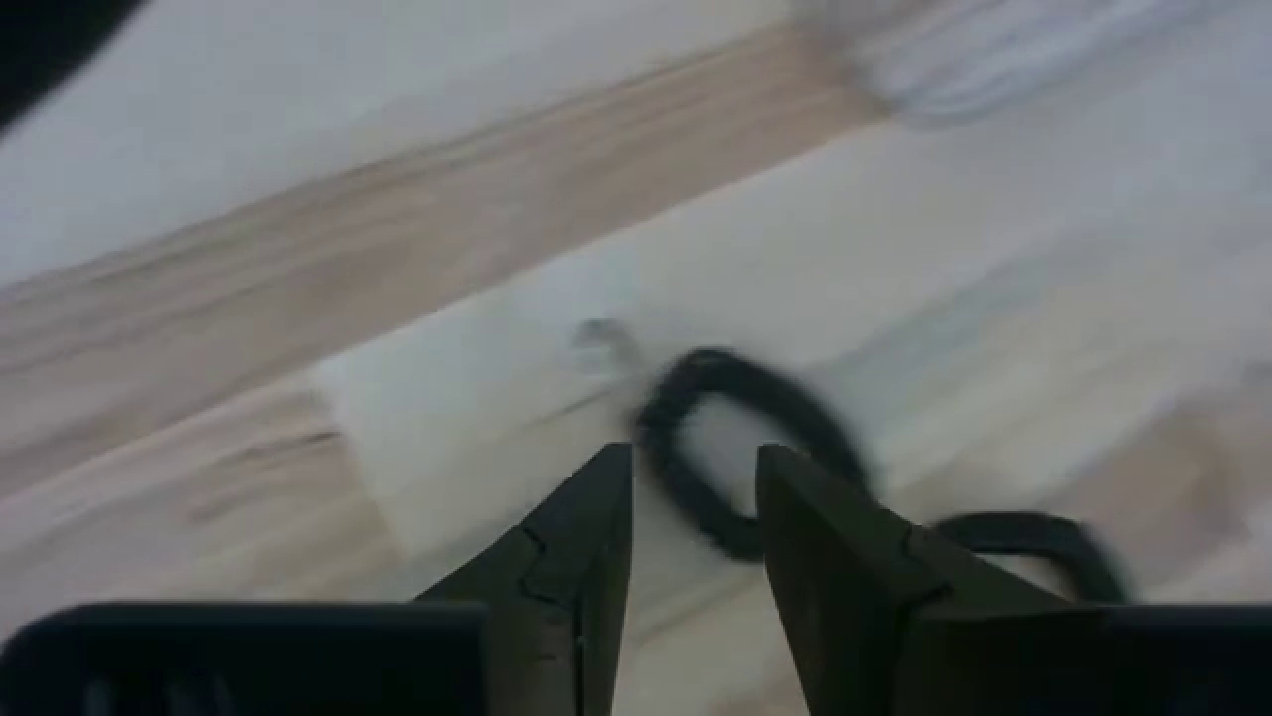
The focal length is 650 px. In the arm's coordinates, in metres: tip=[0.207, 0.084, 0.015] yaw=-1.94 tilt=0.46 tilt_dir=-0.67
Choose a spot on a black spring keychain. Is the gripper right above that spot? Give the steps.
Black spring keychain: pixel (712, 370)
Spot straight below the gripper: (663, 463)
Offset right in the image ≈ 0.011 m
Offset up in the image ≈ 0.021 m
Image right, in the arm's axes = (cos(yaw), sin(yaw)) = (cos(-1.94), sin(-1.94)) = (-0.361, -0.933)
Image up, in the arm's axes = (-sin(yaw), cos(yaw)) = (0.933, -0.361)
Move = offset right * image right + offset up * image up = 0.011 * (-0.361, -0.933) + 0.021 * (0.933, -0.361) = (0.016, -0.018) m
Target = tip + move = (0.207, 0.084) + (0.016, -0.018) = (0.223, 0.066) m
Distance to move = sqrt(0.016^2 + (-0.018)^2) = 0.024 m
Lined up (within 0.02 m)? 0.024 >= 0.02, so no
